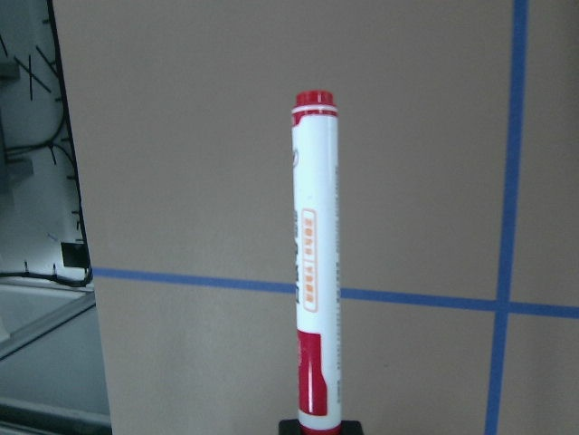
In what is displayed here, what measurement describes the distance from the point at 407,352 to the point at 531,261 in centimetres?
13.0

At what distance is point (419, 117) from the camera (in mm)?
330

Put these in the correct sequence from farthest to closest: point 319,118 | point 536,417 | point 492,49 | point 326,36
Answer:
1. point 536,417
2. point 326,36
3. point 492,49
4. point 319,118

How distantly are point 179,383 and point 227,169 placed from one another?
243 mm

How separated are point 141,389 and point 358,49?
416mm

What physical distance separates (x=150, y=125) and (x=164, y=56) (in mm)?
63

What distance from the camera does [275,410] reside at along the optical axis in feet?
1.411

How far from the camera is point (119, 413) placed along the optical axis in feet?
1.599

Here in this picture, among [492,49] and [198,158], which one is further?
[198,158]

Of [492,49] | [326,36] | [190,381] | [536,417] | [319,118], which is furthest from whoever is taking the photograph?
[190,381]

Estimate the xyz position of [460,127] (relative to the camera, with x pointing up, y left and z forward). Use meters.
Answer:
(0.071, -0.132, 0.324)

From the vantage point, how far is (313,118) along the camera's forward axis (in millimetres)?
122

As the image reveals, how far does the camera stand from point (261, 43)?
1.142 ft

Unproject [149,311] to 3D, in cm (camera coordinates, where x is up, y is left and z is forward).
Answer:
(-9.7, 14.7, 44.2)

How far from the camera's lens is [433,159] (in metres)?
0.334

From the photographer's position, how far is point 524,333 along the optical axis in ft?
1.138

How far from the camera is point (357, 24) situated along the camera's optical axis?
0.326 metres

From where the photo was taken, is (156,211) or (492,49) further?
(156,211)

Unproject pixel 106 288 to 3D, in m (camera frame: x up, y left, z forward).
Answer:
(-0.074, 0.196, 0.450)

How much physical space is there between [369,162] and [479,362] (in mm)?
198

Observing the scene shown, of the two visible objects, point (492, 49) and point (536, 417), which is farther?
point (536, 417)

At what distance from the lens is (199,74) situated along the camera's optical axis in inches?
14.47

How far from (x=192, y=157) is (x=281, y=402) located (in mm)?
259
